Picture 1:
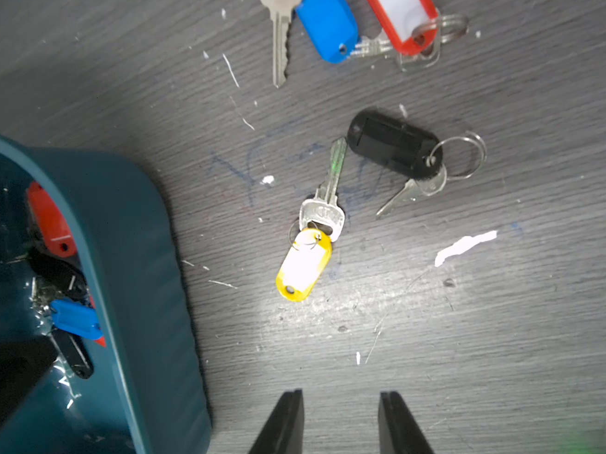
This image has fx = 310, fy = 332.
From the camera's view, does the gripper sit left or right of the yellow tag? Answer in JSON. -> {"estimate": "right"}
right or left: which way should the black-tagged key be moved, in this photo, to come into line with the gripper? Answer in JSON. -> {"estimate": "left"}
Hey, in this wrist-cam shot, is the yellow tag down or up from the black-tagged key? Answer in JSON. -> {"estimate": "down"}
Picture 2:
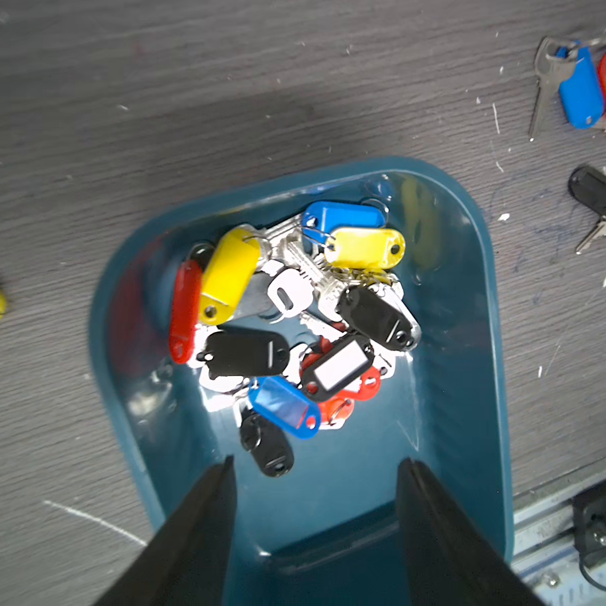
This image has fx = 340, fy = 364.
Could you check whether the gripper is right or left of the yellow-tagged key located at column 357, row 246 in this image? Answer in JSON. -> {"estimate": "left"}
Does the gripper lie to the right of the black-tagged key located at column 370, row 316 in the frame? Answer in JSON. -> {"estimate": false}
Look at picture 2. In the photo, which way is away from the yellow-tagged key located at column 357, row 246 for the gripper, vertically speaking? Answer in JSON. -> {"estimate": "down"}
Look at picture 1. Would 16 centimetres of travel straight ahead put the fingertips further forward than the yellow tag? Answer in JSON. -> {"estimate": true}
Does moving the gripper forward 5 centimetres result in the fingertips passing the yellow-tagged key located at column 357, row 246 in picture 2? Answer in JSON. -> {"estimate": false}
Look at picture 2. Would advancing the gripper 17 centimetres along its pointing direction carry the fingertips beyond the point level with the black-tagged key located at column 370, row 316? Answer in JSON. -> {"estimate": true}
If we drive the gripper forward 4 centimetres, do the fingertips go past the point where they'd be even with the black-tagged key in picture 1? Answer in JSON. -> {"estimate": false}
